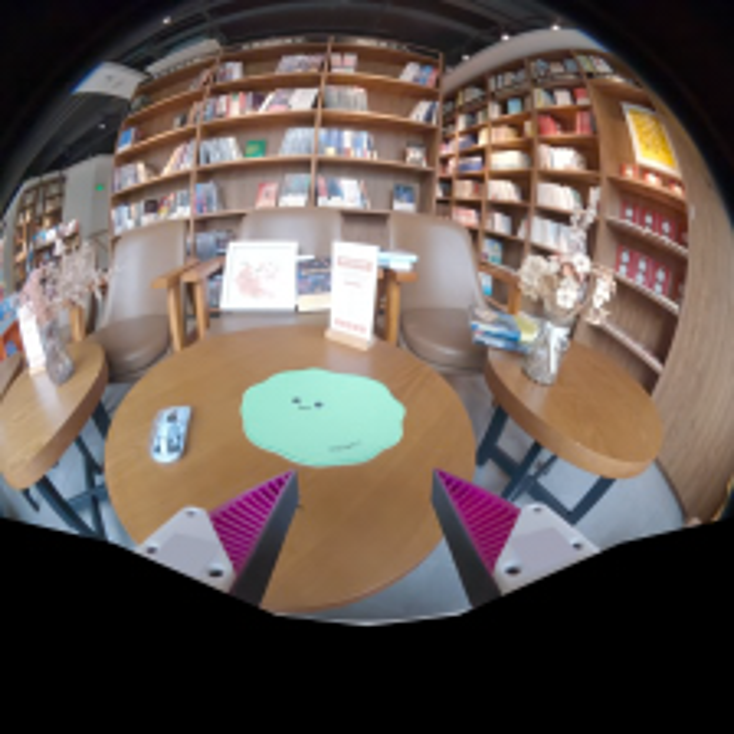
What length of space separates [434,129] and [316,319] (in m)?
1.795

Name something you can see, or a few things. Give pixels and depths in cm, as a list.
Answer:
- round wooden table (378, 493): 30.9 cm
- round mint-green mat (322, 414): 41.7 cm

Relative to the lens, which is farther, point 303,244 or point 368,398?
point 303,244

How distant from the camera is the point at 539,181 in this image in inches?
70.65

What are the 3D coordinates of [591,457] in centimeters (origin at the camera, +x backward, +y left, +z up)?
(-37.1, -39.9, -16.3)

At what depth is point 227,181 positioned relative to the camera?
5.479 feet

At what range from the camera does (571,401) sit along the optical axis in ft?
1.639

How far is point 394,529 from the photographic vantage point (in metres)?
0.268

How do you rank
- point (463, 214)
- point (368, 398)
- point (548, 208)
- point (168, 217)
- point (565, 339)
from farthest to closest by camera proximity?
point (463, 214)
point (548, 208)
point (168, 217)
point (565, 339)
point (368, 398)

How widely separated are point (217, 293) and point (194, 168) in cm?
97.8

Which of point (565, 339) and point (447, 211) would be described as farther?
point (447, 211)

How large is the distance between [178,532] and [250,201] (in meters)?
2.345

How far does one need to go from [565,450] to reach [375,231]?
7.137 ft

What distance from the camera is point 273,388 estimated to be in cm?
46.1

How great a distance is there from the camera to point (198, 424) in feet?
1.197

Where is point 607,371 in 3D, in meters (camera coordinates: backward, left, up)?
(-0.653, -0.750, -0.019)

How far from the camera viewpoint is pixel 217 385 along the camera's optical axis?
1.482ft

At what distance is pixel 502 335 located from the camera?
687 millimetres
